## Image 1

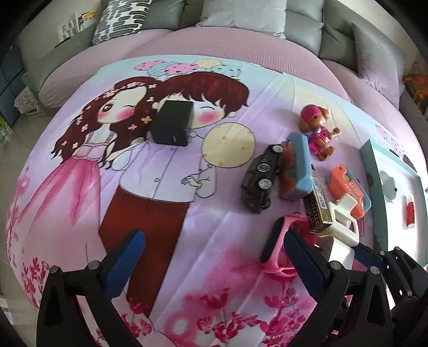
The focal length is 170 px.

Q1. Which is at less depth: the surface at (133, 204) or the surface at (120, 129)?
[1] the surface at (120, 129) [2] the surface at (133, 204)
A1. [2]

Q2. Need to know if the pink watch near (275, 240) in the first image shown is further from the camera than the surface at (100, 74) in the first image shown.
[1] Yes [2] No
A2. [2]

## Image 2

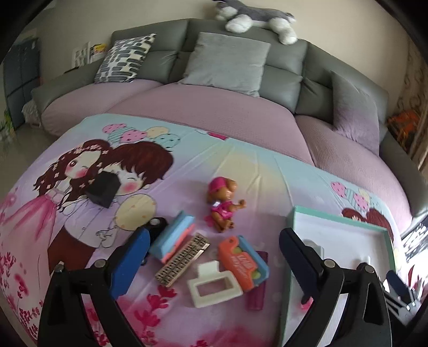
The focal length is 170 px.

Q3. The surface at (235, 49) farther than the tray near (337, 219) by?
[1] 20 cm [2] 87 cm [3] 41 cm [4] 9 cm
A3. [3]

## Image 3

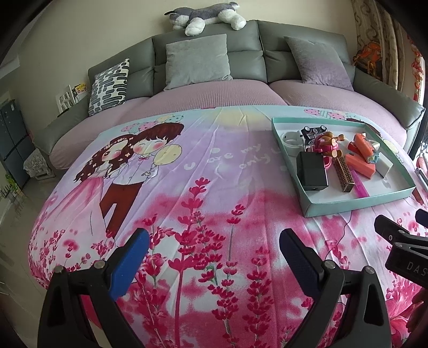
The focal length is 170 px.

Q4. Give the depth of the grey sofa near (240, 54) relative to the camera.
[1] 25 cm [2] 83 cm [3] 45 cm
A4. [2]

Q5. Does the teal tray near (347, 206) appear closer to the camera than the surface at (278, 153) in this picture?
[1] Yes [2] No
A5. [1]

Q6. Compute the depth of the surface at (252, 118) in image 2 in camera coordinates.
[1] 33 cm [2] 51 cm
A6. [2]

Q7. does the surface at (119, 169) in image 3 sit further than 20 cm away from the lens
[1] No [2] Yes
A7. [2]

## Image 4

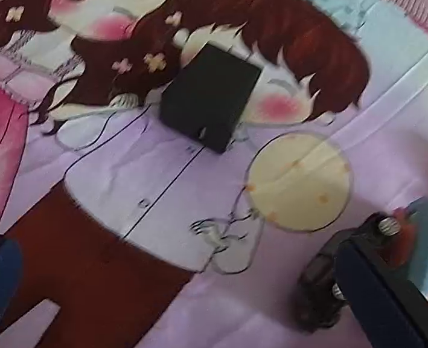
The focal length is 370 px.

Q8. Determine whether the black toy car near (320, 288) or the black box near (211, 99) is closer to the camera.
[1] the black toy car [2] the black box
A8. [1]

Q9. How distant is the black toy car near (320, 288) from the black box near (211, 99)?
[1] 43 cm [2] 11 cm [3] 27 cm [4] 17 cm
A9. [2]

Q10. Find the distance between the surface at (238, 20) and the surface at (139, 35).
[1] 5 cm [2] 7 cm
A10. [2]

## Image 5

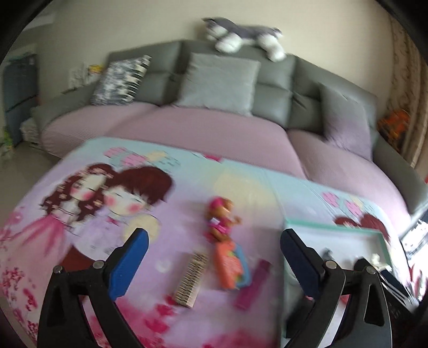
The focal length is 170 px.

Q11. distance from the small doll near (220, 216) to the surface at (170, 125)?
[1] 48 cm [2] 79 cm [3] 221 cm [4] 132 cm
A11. [1]

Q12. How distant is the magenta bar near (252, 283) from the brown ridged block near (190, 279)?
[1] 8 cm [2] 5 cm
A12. [1]

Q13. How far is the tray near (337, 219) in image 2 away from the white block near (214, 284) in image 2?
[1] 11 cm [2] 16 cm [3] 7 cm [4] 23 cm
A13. [4]

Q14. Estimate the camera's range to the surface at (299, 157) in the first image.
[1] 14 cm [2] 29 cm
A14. [1]

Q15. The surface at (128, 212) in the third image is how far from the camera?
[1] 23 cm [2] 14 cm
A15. [1]

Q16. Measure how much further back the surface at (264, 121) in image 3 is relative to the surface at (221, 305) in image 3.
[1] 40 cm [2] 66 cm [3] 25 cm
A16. [3]

